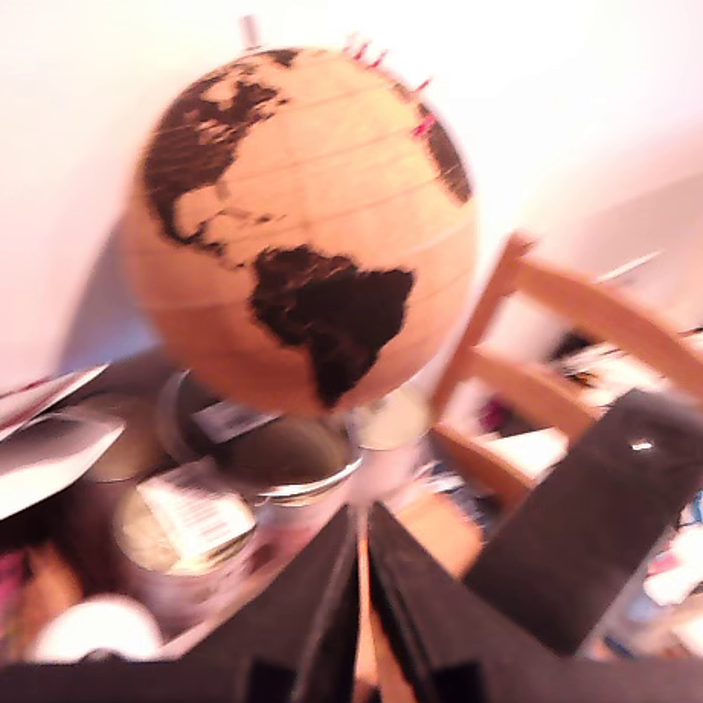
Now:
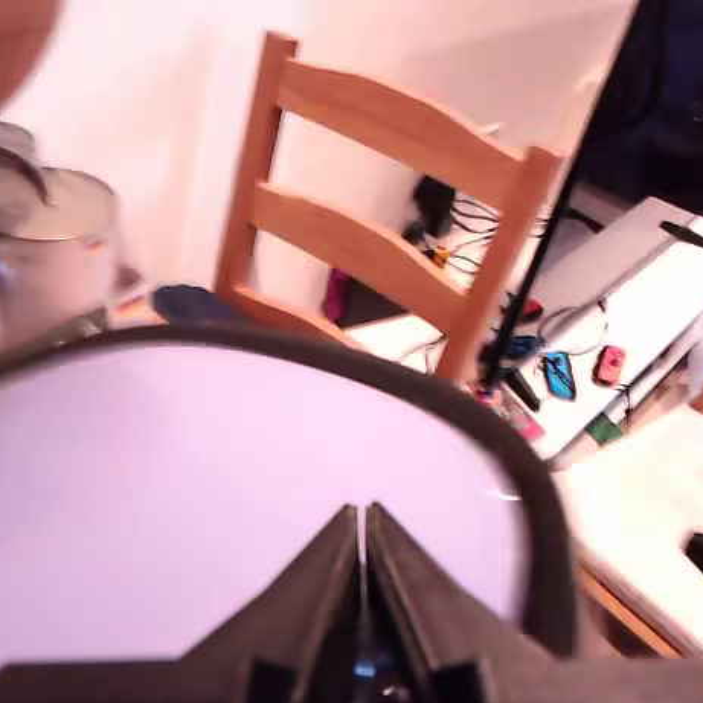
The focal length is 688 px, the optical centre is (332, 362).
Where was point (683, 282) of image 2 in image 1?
out of view
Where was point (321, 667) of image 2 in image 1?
on the gripper
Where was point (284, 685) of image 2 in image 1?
on the gripper
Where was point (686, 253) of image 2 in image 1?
out of view
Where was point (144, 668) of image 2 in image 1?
on the gripper
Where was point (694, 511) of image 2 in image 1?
out of view
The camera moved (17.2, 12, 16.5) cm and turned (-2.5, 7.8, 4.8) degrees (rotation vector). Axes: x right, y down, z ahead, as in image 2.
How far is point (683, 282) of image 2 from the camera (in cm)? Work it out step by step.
In image 1: out of view, so can't triangulate
Depth ≈ 189.2 cm
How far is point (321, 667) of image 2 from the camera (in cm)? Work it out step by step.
In image 1: it moves with the camera, so can't triangulate
Depth ≈ 8.5 cm
